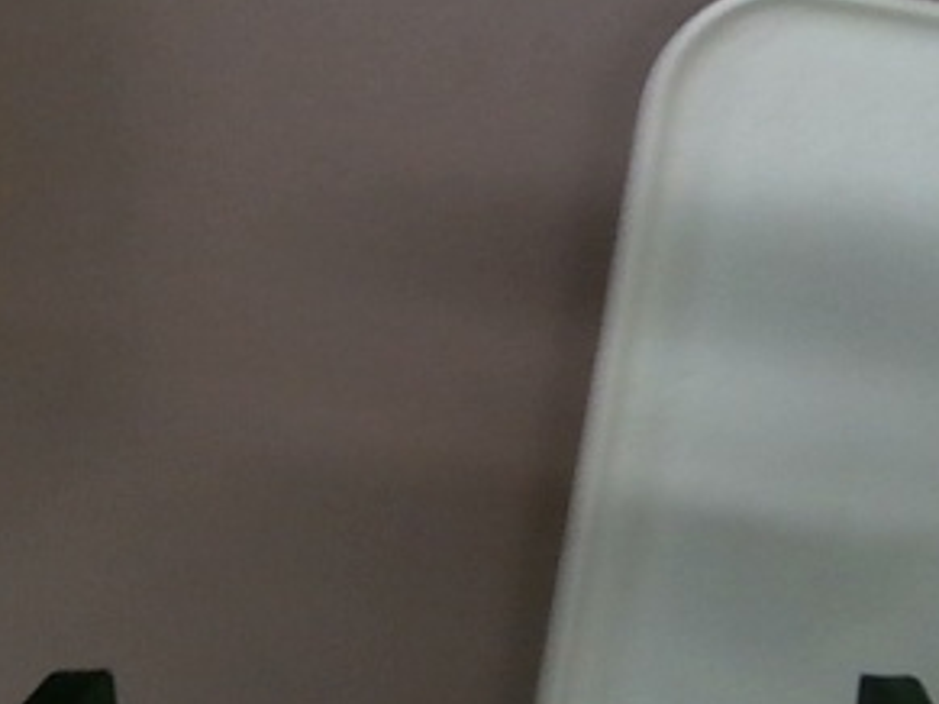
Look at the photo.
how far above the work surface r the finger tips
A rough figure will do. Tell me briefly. The tips are 6 inches up.
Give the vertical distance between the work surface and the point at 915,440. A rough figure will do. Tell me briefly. Its height is 0 inches.
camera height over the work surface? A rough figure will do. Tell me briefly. It's 12 inches up.
